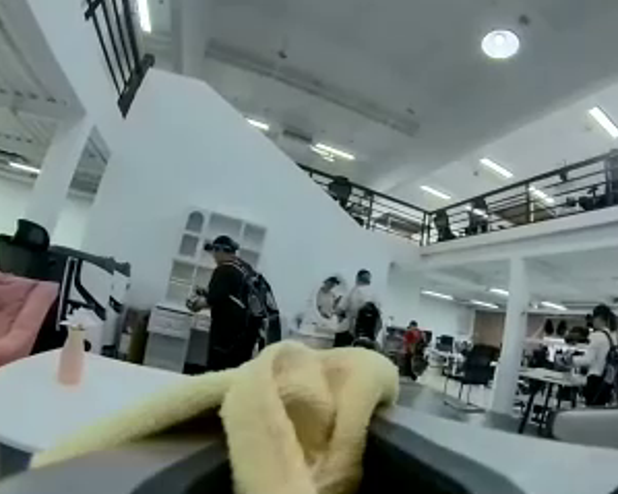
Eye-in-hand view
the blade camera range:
can't see any blade
the spot at pixel 125,242 or the spot at pixel 296,249 in front:
the spot at pixel 125,242
small bottle position in the image:
71,352
